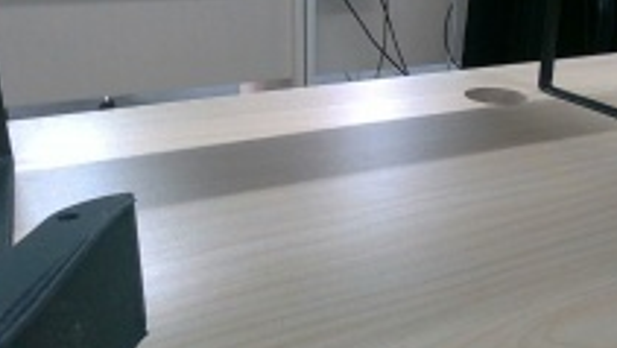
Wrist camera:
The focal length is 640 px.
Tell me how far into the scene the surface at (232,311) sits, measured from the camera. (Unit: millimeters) 234 millimeters.
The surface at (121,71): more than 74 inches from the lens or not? No.
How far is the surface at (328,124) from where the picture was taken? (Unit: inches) 17.5 inches.
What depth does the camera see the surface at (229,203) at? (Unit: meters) 0.324 meters.
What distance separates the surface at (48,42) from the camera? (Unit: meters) 1.339 meters.
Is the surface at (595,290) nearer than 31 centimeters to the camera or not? Yes.
